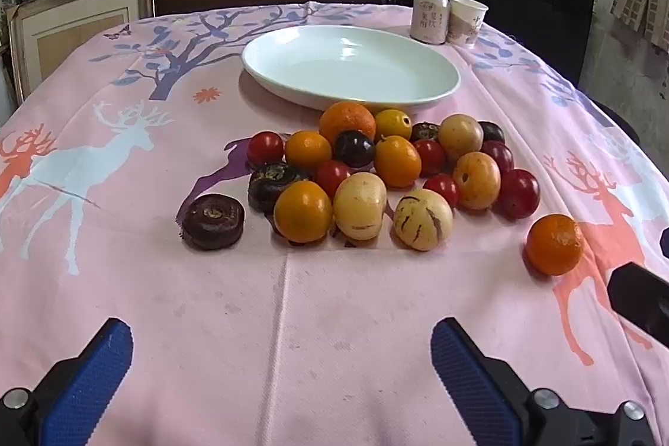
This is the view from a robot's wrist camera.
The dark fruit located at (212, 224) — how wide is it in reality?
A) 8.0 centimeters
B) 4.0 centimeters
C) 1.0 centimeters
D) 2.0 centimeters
B)
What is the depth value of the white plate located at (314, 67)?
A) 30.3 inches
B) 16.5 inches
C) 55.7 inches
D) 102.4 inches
B)
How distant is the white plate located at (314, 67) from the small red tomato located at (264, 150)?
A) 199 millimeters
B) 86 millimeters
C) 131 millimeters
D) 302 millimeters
A)
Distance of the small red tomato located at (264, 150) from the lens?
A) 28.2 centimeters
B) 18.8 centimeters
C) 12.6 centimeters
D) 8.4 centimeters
A)
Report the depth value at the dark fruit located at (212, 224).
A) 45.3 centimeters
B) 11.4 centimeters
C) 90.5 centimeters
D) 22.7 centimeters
D)
